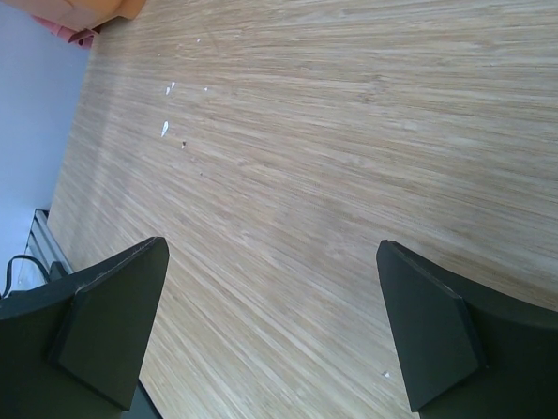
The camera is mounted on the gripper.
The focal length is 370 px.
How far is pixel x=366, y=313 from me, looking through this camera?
18.2 centimeters

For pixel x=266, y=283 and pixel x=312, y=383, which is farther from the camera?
pixel x=266, y=283

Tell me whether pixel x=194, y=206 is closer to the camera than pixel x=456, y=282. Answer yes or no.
no

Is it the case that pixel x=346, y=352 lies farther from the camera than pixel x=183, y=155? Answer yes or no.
no

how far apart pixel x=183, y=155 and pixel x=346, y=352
22.5 centimeters

